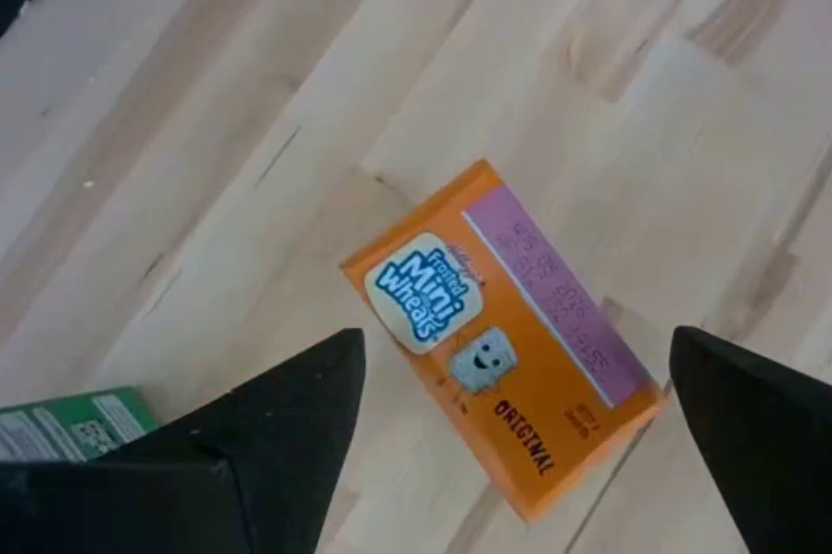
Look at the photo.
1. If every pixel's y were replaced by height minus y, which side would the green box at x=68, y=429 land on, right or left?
left
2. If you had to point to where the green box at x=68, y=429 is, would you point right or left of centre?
left
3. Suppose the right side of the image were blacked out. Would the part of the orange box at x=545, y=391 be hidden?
yes
